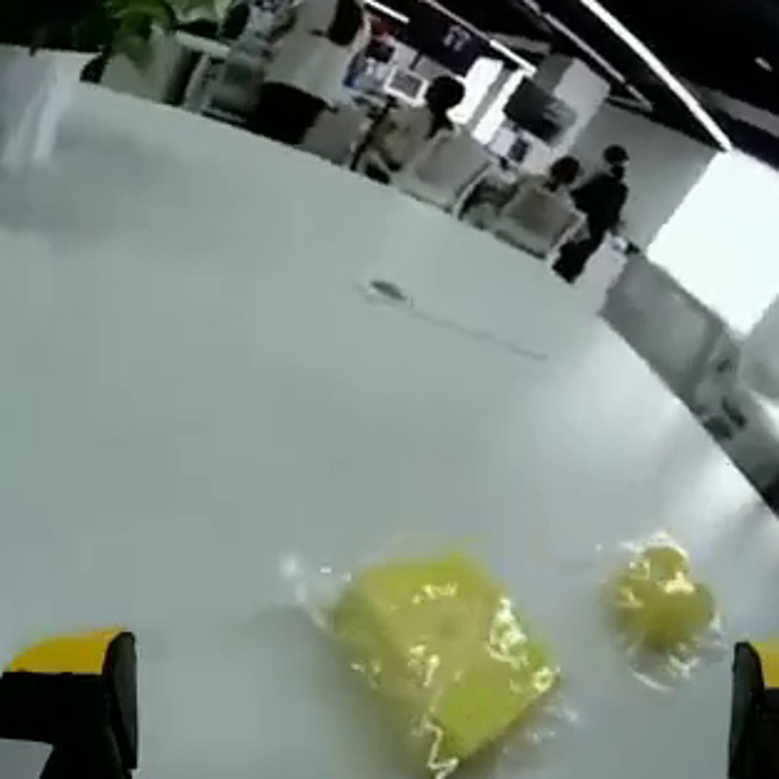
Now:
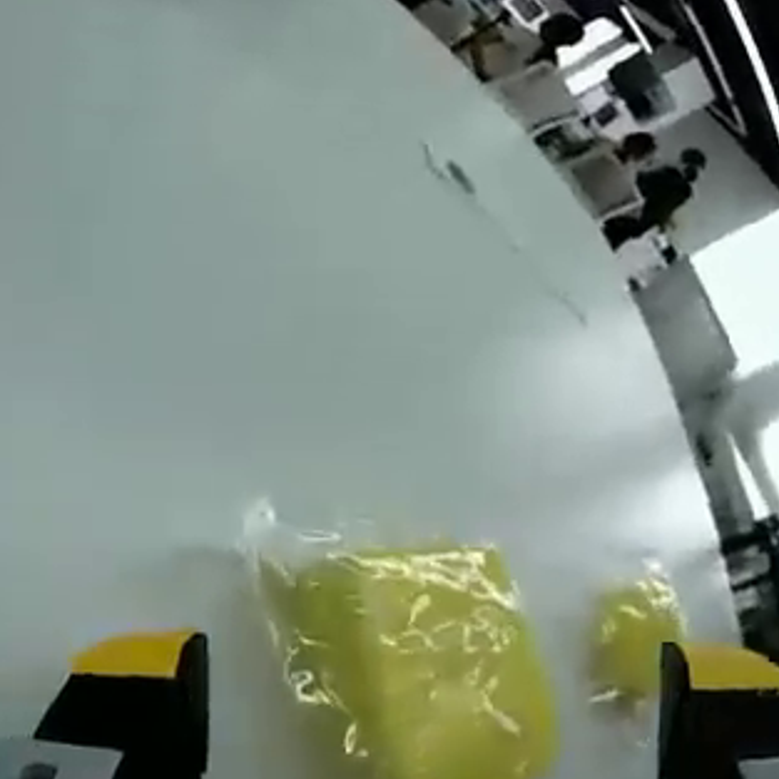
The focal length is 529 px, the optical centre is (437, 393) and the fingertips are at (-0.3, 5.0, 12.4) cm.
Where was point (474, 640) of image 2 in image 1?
[469, 613]
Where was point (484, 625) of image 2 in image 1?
[475, 602]
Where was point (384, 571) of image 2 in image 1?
[387, 577]
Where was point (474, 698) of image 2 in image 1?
[483, 649]
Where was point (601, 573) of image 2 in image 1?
[617, 557]
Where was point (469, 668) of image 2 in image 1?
[470, 631]
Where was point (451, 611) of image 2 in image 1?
[450, 592]
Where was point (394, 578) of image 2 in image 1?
[396, 581]
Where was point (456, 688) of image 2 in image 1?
[463, 645]
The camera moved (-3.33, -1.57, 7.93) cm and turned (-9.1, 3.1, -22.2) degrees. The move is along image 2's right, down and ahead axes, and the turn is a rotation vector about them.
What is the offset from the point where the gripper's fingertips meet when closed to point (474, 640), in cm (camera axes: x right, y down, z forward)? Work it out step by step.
Same point in image 1: (469, 613)
Lens distortion: large, but it mostly cancels out here
Corrected for the turn = (469, 613) rotated by (9.1, -3.1, 22.2) degrees = (374, 513)
Parallax in y = 513 - 640 = -127 px
Pixels from centre = 513 - 393 = 120 px
Depth = (focal length * move down - pixels from centre * move ahead) / parallax = (529 * (-1.57) - 120 * 7.93) / (-127) = (-830.53 - 951.6) / (-127) = -1782.13 / (-127) = 14.0 cm
Right of the camera: about 1.1 cm
Down from the camera: about 7.1 cm
From the fingertips = (right, down, depth) - fingertips = (1.1, 7.1, 14.0) - (-0.3, 5.0, 12.4) = (1.4, 2.1, 1.6) cm
Between the fingers? no
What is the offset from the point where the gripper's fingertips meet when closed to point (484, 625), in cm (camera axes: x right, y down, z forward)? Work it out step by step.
Same point in image 1: (475, 602)
Lens distortion: large, but it mostly cancels out here
Corrected for the turn = (475, 602) rotated by (9.1, -3.1, 22.2) degrees = (384, 506)
Parallax in y = 506 - 625 = -119 px
Pixels from centre = 506 - 393 = 113 px
Depth = (focal length * move down - pixels from centre * move ahead) / parallax = (529 * (-1.57) - 113 * 7.93) / (-119) = (-830.53 - 896.09) / (-119) = -1726.62 / (-119) = 14.5 cm
Right of the camera: about 1.4 cm
Down from the camera: about 6.9 cm
From the fingertips = (right, down, depth) - fingertips = (1.4, 6.9, 14.5) - (-0.3, 5.0, 12.4) = (1.7, 1.9, 2.1) cm
Between the fingers? no
